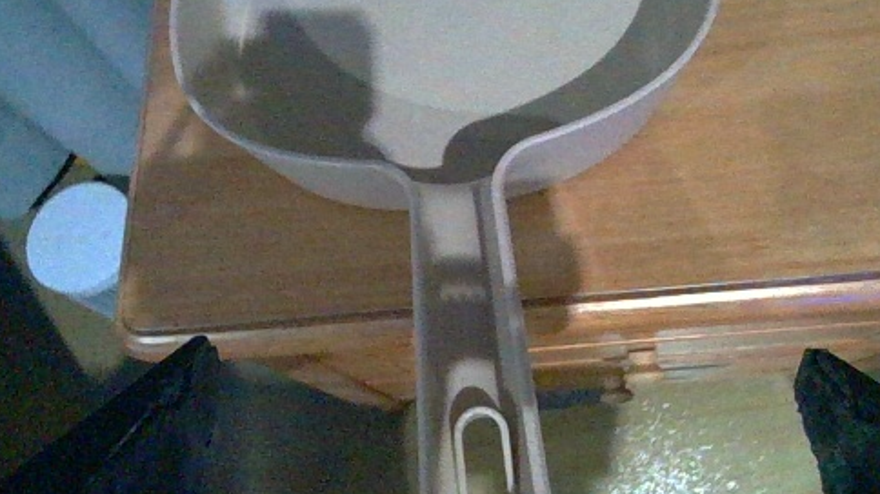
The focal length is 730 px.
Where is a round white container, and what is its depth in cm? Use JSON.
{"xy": [82, 247], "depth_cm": 67.2}
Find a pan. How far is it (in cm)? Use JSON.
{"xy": [444, 44], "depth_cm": 32.9}
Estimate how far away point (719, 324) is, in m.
0.29
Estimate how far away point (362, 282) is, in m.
0.29
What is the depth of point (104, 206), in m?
0.69
